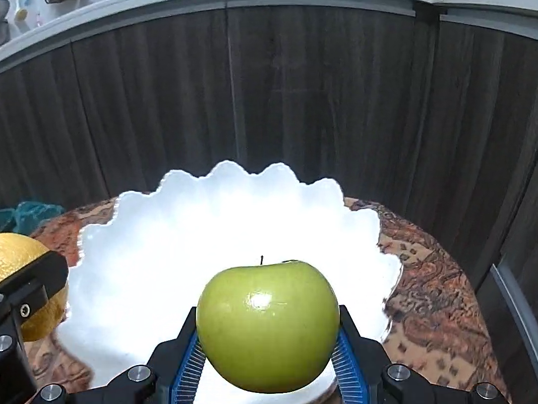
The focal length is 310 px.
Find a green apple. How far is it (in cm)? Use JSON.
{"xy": [266, 322], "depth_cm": 8.8}
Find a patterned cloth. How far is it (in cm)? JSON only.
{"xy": [437, 334], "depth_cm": 24.2}
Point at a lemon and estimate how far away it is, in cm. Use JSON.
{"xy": [0, 254], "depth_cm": 10.7}
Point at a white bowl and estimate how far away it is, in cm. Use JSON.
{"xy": [146, 265], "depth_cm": 30.3}
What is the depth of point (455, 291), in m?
0.277
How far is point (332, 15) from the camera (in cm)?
52.1
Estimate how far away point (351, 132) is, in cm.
68.6
